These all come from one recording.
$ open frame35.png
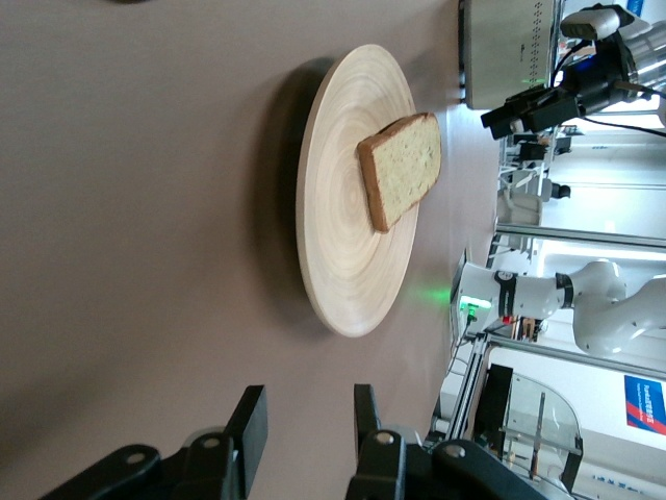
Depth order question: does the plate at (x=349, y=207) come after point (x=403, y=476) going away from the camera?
Yes

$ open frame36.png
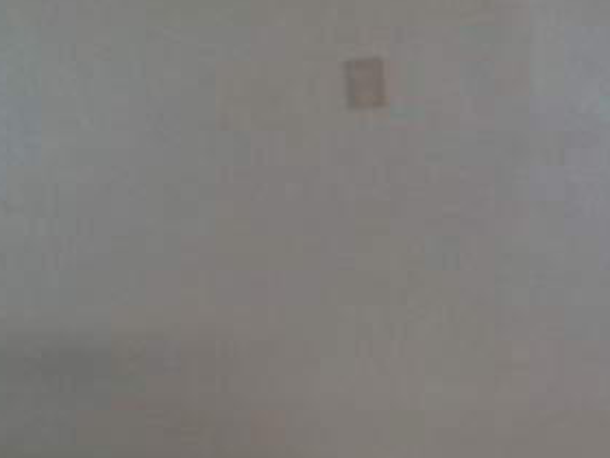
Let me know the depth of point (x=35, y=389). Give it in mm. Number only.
553

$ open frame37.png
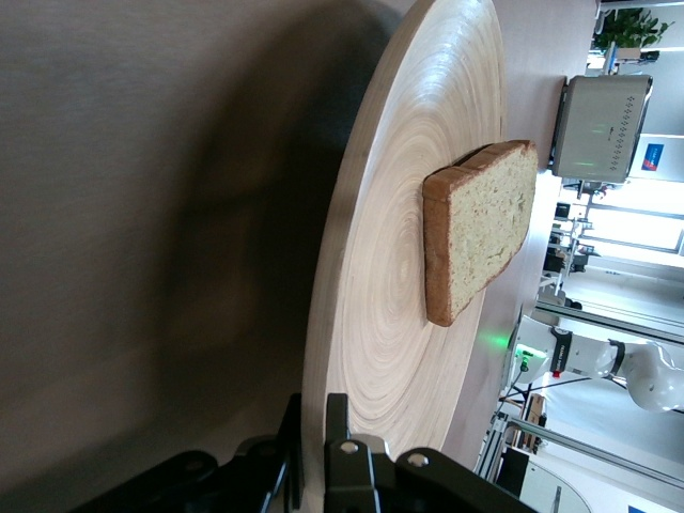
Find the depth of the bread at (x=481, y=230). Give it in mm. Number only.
272

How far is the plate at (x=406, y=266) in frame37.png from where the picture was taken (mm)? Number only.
238

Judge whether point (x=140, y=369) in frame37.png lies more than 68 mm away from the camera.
Yes

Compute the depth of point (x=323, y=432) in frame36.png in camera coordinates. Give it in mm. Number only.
532

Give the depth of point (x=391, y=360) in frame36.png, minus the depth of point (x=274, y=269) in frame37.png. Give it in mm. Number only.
354

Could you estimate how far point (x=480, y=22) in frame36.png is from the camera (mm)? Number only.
521

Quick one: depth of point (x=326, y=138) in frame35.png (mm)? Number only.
363

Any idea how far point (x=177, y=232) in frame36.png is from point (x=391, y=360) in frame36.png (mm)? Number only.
155

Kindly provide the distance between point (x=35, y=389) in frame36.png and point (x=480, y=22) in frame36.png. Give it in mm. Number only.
360

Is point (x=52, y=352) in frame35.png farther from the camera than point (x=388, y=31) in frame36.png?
No

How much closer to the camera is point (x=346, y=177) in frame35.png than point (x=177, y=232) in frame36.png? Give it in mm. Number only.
120

